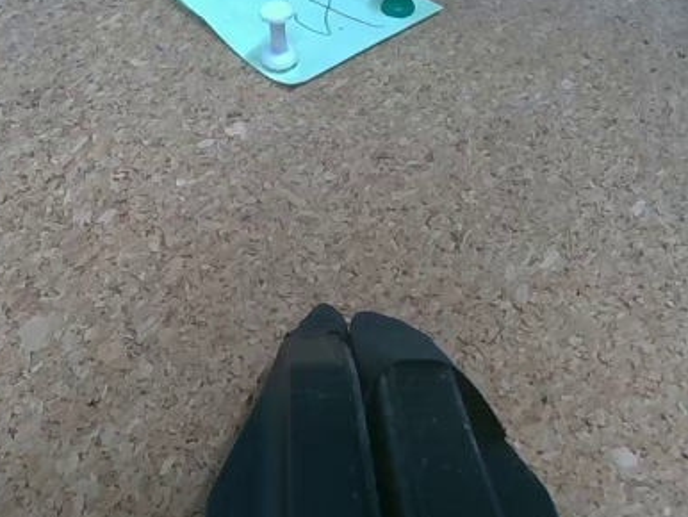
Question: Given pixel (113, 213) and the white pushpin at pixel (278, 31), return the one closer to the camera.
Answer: pixel (113, 213)

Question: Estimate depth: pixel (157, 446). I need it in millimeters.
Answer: 92 millimeters

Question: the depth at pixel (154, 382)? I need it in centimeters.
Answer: 9.8 centimeters

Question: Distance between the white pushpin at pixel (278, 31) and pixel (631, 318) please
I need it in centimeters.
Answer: 8.4 centimeters

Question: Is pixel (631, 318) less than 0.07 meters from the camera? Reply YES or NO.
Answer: NO

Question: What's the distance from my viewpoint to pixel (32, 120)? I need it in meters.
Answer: 0.124 meters

